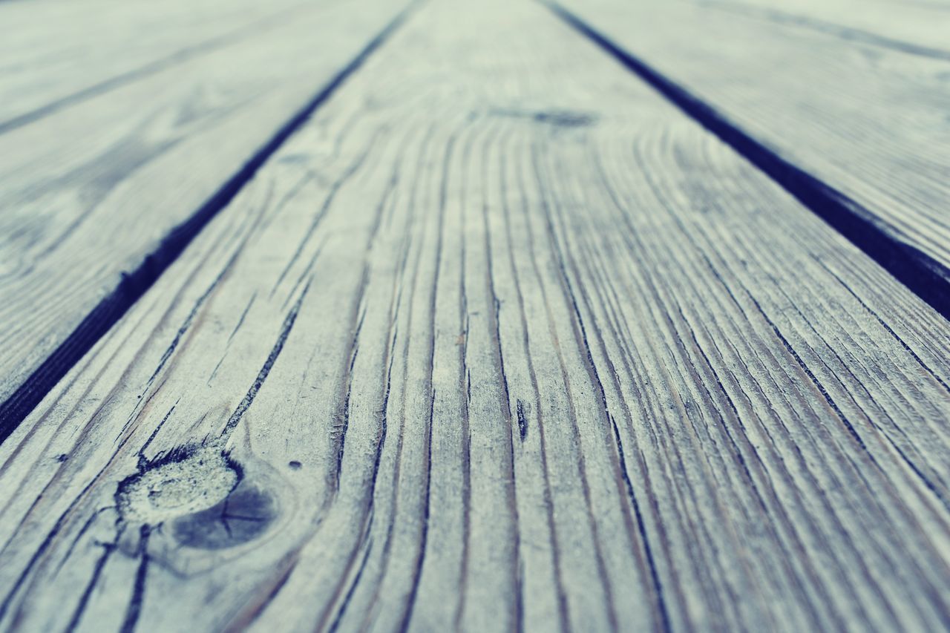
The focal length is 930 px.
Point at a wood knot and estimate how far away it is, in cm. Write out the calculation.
Pixel: (197, 498)
Edge pixels: (119, 484), (274, 513)
Apparent size = sqrt((274 - 119)^2 + (513 - 484)^2) = 158 px
Actual size ≈ 1.8 cm
Distance from the camera = focal length * actual size / apparent size = 930 * 1.8 / 158 = 10.6 cm
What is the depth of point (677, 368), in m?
0.122
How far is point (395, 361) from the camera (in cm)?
12.7
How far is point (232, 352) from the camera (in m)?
0.132
